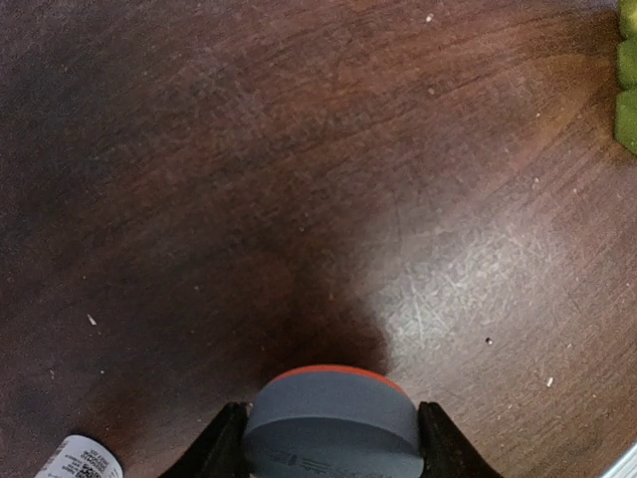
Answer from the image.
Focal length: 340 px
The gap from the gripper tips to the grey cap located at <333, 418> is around 3cm.
